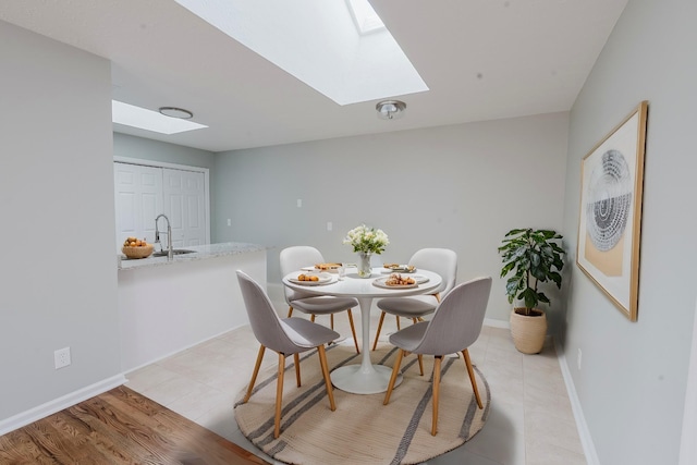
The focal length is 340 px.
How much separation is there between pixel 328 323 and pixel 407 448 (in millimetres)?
2120

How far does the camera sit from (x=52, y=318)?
2.03m

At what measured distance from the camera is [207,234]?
5.55 meters

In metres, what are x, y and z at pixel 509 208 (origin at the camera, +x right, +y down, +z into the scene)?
(1.66, -0.25, 3.50)

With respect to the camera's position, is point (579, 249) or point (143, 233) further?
point (143, 233)

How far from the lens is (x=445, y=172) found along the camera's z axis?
148 inches

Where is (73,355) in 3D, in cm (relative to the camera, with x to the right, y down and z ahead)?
(-172, 77, 212)

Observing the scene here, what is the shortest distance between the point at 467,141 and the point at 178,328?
3377 mm

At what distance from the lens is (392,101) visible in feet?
9.37

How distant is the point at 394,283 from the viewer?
6.92 ft

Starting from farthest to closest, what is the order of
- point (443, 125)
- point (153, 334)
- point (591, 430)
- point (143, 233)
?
1. point (143, 233)
2. point (443, 125)
3. point (153, 334)
4. point (591, 430)

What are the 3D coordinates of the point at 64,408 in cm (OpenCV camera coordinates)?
(-173, 107, 207)

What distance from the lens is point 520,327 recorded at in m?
2.93

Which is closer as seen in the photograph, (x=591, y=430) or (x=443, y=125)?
(x=591, y=430)

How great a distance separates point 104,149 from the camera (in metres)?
2.23

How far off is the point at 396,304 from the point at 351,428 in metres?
1.05

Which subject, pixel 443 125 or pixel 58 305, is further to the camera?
pixel 443 125

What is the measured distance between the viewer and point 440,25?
1769mm

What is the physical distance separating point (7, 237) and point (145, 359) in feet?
4.34

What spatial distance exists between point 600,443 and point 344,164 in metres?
3.58

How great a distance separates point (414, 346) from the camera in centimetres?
190

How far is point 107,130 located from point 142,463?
198cm

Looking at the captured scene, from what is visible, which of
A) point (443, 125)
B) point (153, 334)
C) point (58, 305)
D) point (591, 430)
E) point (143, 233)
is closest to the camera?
point (591, 430)
